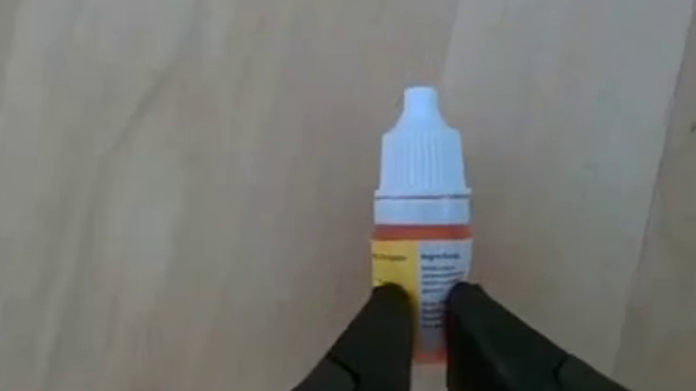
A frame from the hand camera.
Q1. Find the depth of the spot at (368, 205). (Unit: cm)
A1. 12.1 cm

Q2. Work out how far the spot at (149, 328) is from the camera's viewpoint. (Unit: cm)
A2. 12.5 cm

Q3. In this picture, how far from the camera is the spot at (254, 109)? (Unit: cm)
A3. 12.5 cm

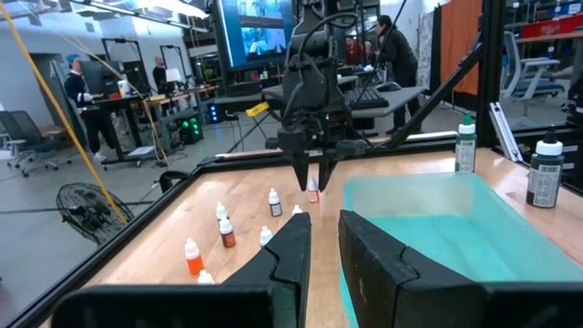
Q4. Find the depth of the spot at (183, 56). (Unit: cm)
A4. 470.2 cm

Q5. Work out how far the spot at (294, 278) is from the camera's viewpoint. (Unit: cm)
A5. 6.0 cm

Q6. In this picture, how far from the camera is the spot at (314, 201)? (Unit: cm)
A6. 55.0 cm

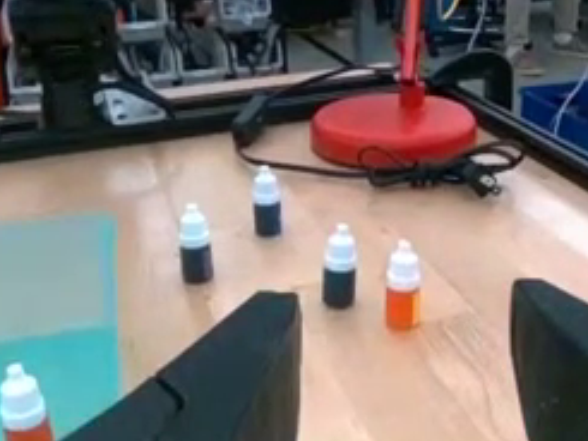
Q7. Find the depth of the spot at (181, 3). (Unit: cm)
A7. 237.3 cm

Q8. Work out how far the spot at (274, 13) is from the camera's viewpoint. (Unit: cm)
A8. 242.3 cm

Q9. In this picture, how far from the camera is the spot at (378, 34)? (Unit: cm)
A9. 267.8 cm

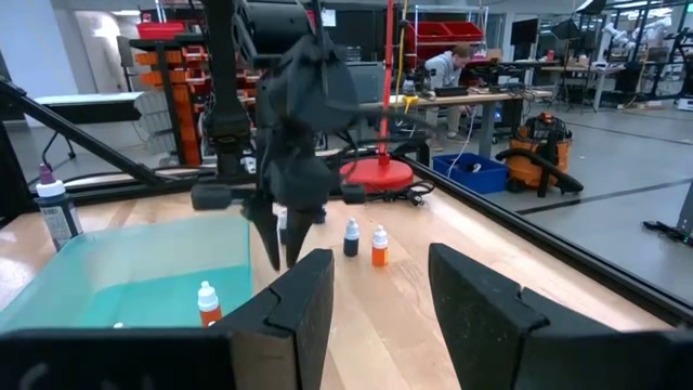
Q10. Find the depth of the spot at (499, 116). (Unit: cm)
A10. 360.6 cm

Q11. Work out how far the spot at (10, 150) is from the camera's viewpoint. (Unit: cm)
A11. 57.6 cm

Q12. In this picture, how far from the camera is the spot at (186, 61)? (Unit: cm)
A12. 219.7 cm

